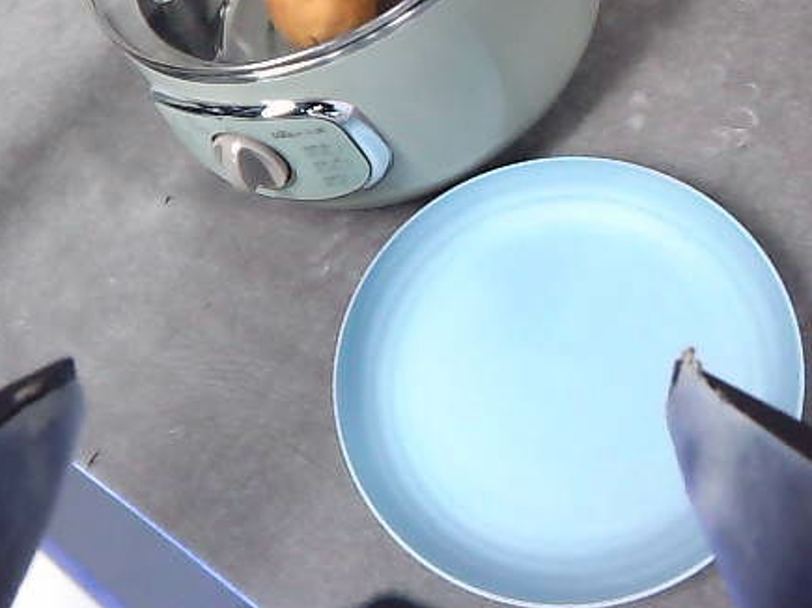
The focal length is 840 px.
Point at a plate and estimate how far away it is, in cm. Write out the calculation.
Position in the image: (572, 372)
Opposite edges: (437, 572), (686, 184)
Span in pixels = sqrt((686 - 437)^2 + (572 - 184)^2) = 461 px
True span ≈ 19.9 cm
Depth = focal length * true span / span in pixels = 840 * 19.9 / 461 = 36.3 cm
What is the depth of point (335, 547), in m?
0.39
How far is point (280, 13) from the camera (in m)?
0.43
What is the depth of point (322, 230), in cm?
46.9
